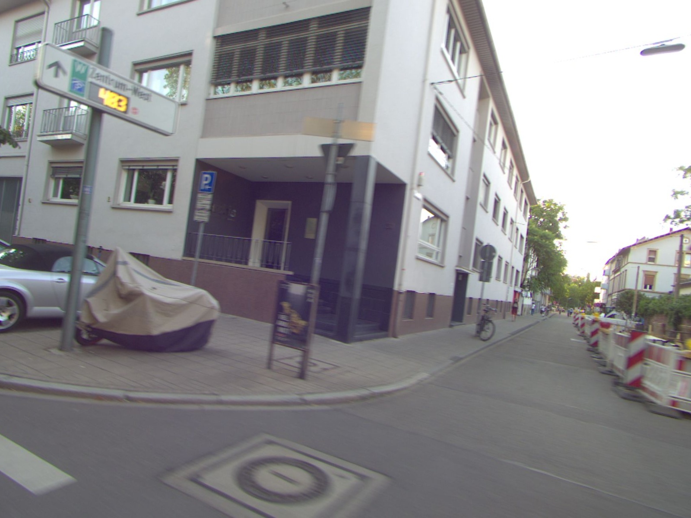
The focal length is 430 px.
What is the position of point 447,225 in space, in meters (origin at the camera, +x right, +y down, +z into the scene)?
(3.75, -1.19, 16.01)

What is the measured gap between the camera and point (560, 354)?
14.9 m

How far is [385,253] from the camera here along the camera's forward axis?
11.8 metres

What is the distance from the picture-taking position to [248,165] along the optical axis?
11.6 meters

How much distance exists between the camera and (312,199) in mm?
12977

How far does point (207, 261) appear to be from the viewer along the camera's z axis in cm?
1258

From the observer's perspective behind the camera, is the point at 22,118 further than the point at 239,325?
Yes

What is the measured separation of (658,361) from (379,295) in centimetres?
608

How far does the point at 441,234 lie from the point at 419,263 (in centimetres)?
320

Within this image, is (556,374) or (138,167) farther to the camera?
(138,167)

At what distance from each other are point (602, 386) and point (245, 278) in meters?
8.41

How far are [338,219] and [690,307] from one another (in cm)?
2544

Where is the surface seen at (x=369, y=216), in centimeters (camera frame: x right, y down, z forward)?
(53, -92, 969)

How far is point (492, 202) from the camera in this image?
940 inches

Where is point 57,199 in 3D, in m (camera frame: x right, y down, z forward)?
(-10.60, -2.11, 15.15)

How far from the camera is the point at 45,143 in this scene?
1472cm

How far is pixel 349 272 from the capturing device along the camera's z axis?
31.0 feet

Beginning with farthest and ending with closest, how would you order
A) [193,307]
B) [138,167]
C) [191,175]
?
1. [138,167]
2. [191,175]
3. [193,307]

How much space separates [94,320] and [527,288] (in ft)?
150

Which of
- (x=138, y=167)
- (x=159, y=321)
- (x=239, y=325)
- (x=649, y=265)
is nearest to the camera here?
(x=159, y=321)

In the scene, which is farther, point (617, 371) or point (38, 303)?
point (617, 371)

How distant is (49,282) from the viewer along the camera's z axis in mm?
6721

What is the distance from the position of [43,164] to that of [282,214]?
30.0 feet
